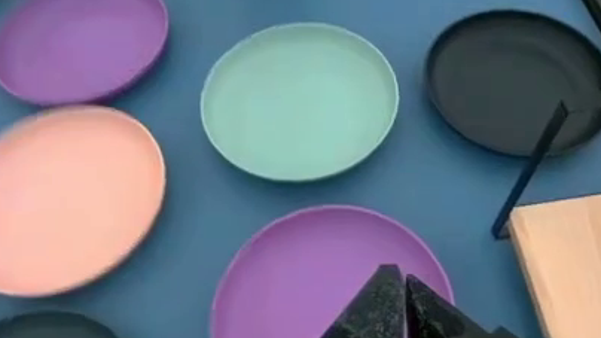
What's the distance between the gripper's fingertips and the purple plate at column 305, row 264 (cm)? Tell me briefly.
roughly 31.9cm
By how much, and which way, is the pink plate at column 54, row 204 off to the side of the gripper (cm)? Tell me briefly.
Something like 28.9cm left.
Where does the pale green plate at column 302, row 91 sit laterally compared with the fingertips (cm)? Tell me briefly.
Approximately 6.1cm left.
What's the depth of the pale green plate at column 302, row 91 in this frame (cm)? Tell me briefly.
50.7cm from the camera.
How far is it, along the gripper's heading, from the fingertips to the pink plate at column 54, row 204 (cm)? Answer in a sentence.
That'd be 32.3cm.
